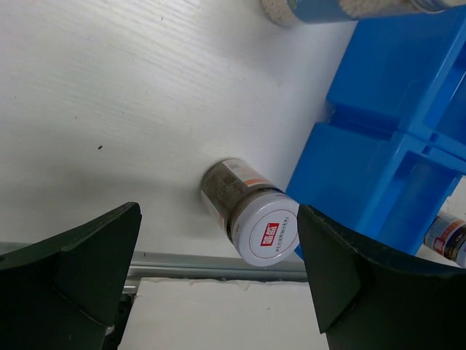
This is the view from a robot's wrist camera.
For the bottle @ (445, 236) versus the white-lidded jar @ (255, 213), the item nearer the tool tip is the white-lidded jar.
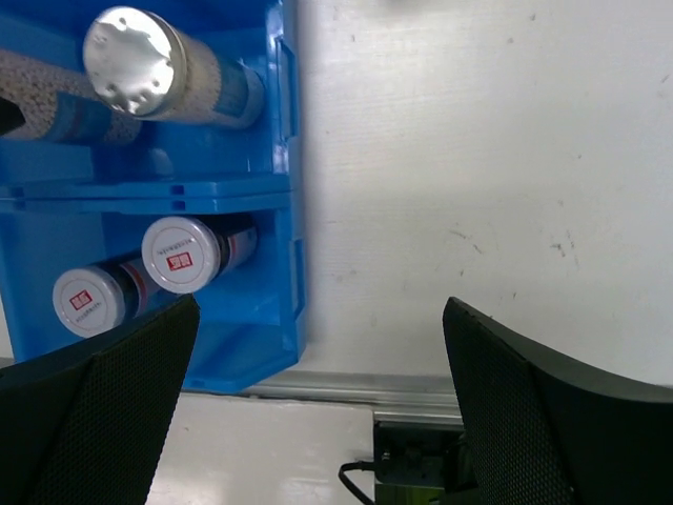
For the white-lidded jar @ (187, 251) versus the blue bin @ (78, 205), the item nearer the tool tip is the white-lidded jar.
